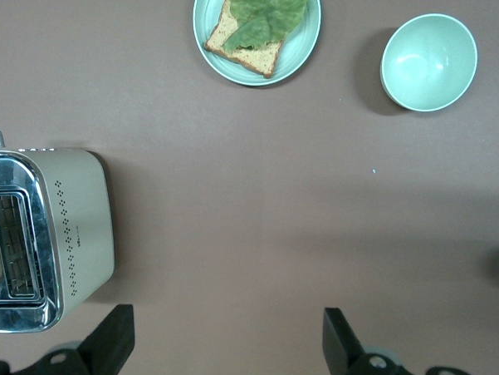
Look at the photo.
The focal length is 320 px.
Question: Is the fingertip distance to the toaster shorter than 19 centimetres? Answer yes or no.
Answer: no

